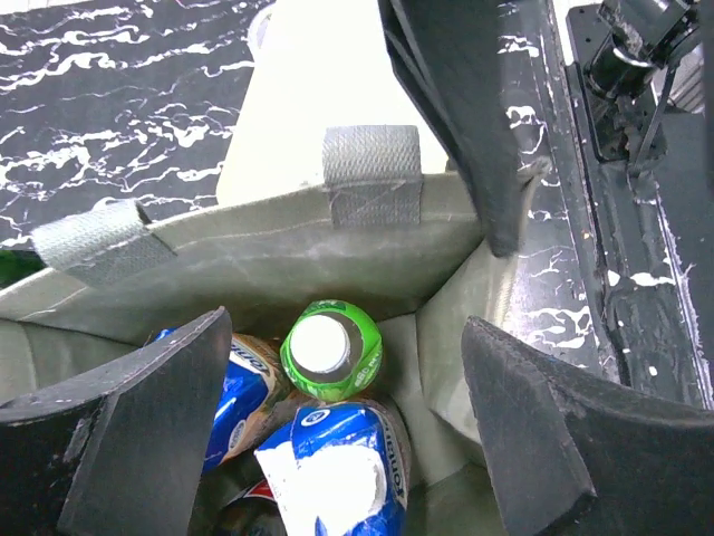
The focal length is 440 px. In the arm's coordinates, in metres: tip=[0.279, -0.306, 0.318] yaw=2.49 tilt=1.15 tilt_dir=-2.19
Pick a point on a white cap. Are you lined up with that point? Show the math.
White cap: at (318, 340)
Where the gripper would land if it went straight down: (361, 354)
Offset right in the picture ≈ -0.021 m
Offset up in the picture ≈ 0.005 m
Picture right, in the arm's axes = (cos(yaw), sin(yaw)) = (cos(2.49), sin(2.49)) = (-0.795, 0.606)
Picture up, in the arm's axes = (-sin(yaw), cos(yaw)) = (-0.606, -0.795)
Move = offset right × picture right + offset up × picture up = -0.021 × (-0.795, 0.606) + 0.005 × (-0.606, -0.795) = (0.014, -0.017) m
New position = tip + move = (0.279, -0.306) + (0.014, -0.017) = (0.293, -0.323) m
Distance to move = √(0.014² + (-0.017)²) = 0.022 m
Lined up (within 0.02 m)? 0.022 ≥ 0.02, so no
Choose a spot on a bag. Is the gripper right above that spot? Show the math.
Bag: at (387, 239)
Where the gripper would land if it went straight down: (361, 354)
Offset right in the picture ≈ 0.016 m
Offset up in the picture ≈ 0.049 m
Picture right, in the arm's axes = (cos(yaw), sin(yaw)) = (cos(2.49), sin(2.49)) = (-0.795, 0.606)
Picture up, in the arm's axes = (-sin(yaw), cos(yaw)) = (-0.606, -0.795)
Move = offset right × picture right + offset up × picture up = 0.016 × (-0.795, 0.606) + 0.049 × (-0.606, -0.795) = (-0.042, -0.029) m
New position = tip + move = (0.279, -0.306) + (-0.042, -0.029) = (0.237, -0.335) m
Distance to move = √((-0.042)² + (-0.029)²) = 0.051 m
Lined up (within 0.02 m)? 0.051 ≥ 0.02, so no
